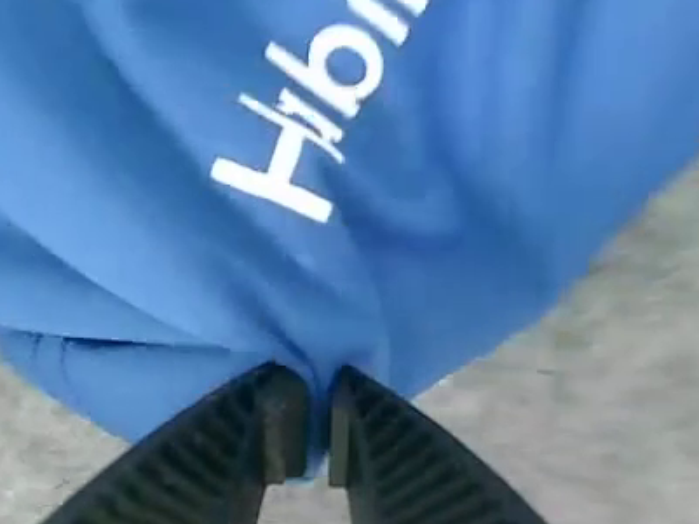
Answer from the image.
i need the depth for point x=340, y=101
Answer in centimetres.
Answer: The distance between the lens and point x=340, y=101 is 15.1cm.
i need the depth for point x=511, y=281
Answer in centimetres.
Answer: The distance between the lens and point x=511, y=281 is 16.3cm.
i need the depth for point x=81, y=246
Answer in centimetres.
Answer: The distance between the lens and point x=81, y=246 is 14.5cm.
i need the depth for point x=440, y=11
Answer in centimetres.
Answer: The distance between the lens and point x=440, y=11 is 14.9cm.
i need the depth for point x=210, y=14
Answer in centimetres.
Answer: The distance between the lens and point x=210, y=14 is 14.5cm.
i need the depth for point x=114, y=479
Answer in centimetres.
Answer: The distance between the lens and point x=114, y=479 is 9.8cm.
